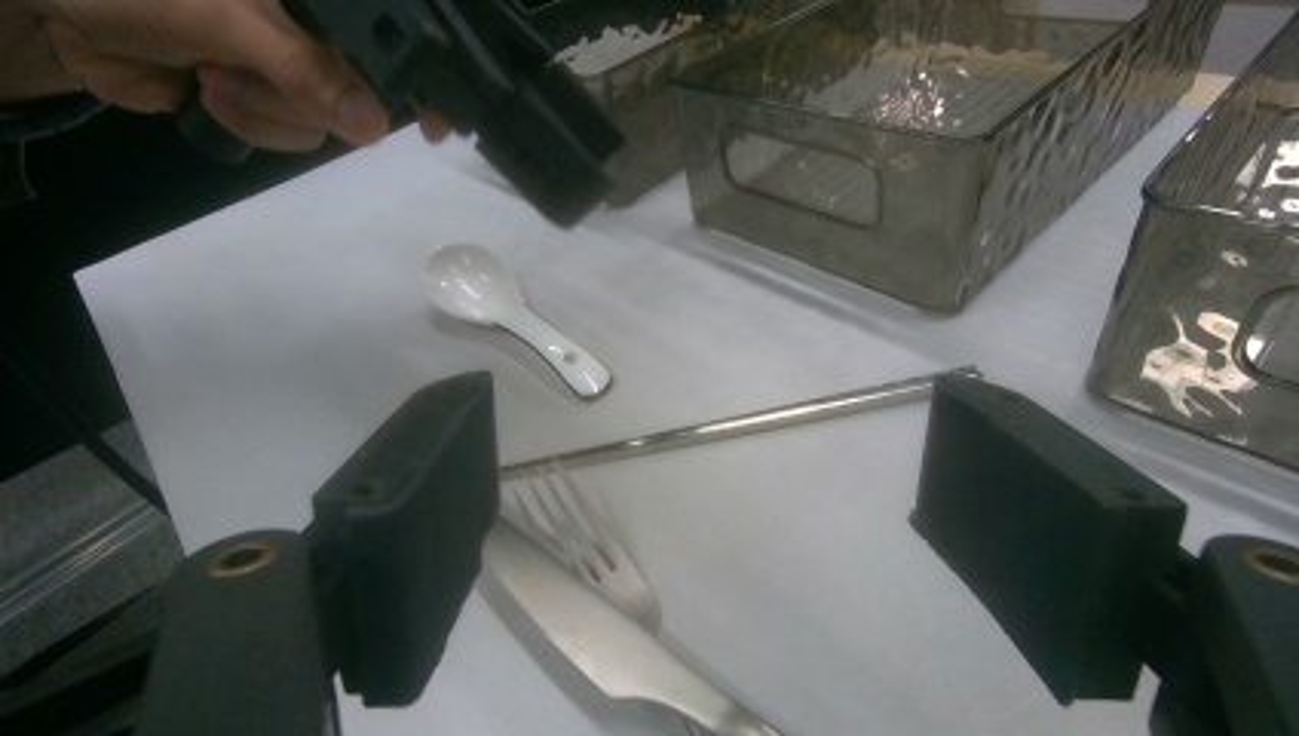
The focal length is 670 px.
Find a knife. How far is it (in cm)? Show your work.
Position in the image: (623, 660)
Edge pixels: (596, 682), (639, 626)
Apparent size = √((639 − 596)² + (682 − 626)²) = 71 px
Physical size ≈ 1.8 cm
Depth = focal length × physical size ÷ apparent size = 670 × 1.8 ÷ 71 = 17.0 cm
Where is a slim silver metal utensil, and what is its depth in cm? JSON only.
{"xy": [905, 391], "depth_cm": 24.7}
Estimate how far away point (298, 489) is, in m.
0.266
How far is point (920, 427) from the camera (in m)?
0.234
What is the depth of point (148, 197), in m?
1.054
